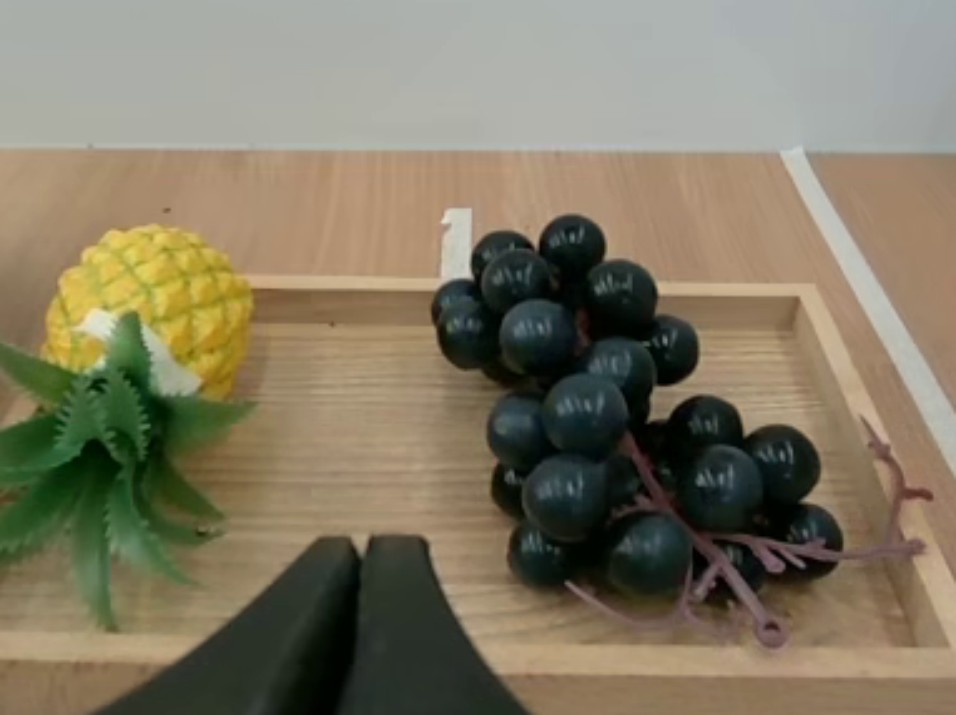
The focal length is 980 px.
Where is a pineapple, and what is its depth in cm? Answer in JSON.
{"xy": [156, 272], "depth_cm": 28.0}
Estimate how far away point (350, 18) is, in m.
0.450
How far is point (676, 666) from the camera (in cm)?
22.3
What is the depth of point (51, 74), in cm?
46.7
